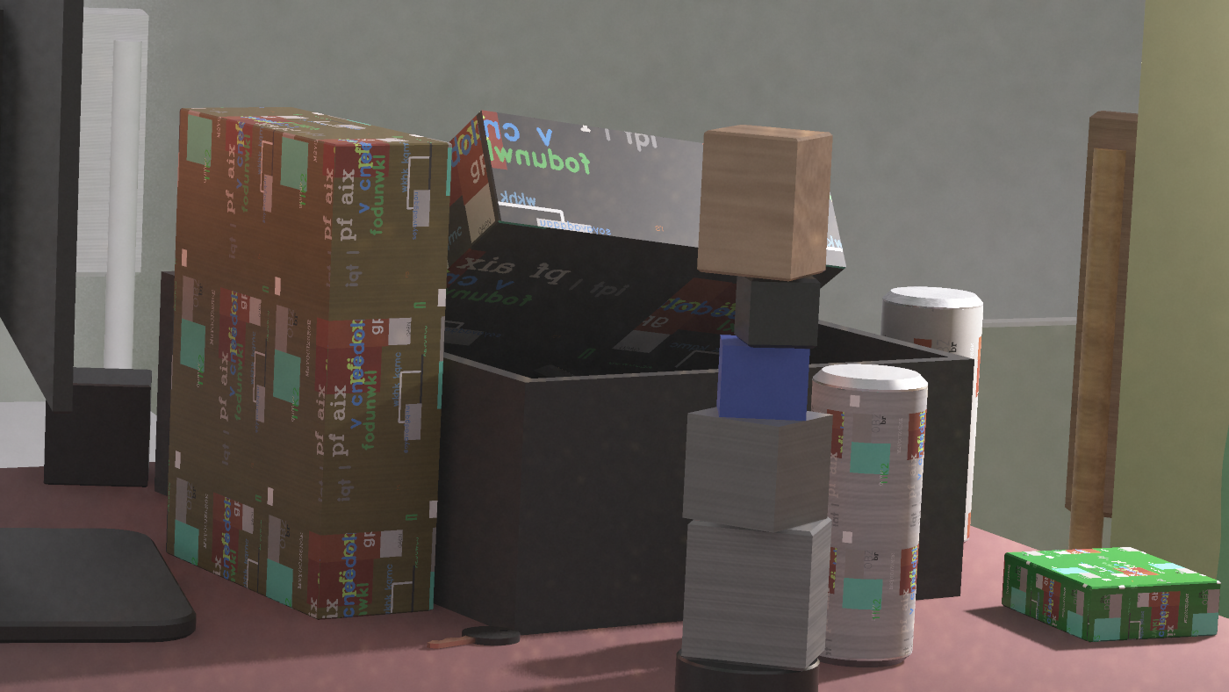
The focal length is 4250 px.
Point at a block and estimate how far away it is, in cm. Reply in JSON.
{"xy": [762, 381], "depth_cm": 163.3}
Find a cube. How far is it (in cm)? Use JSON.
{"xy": [757, 470], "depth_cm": 162.7}
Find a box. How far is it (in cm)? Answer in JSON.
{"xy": [308, 357], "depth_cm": 199.7}
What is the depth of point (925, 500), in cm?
210.4
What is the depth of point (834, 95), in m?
4.882
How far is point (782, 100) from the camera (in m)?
4.863
